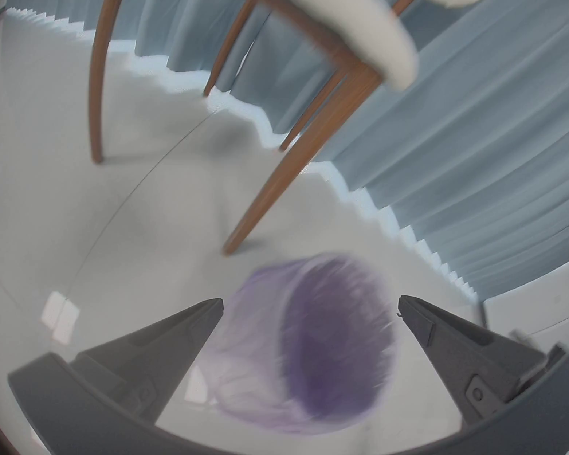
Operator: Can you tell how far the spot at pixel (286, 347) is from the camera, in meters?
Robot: Approximately 0.168m
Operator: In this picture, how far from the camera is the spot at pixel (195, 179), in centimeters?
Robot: Approximately 44.1cm
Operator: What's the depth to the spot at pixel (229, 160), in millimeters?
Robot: Approximately 516mm
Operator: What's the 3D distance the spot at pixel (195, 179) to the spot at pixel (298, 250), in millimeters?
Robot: Approximately 327mm
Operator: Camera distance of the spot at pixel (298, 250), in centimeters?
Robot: Approximately 52.5cm
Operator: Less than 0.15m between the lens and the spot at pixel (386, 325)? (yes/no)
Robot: No
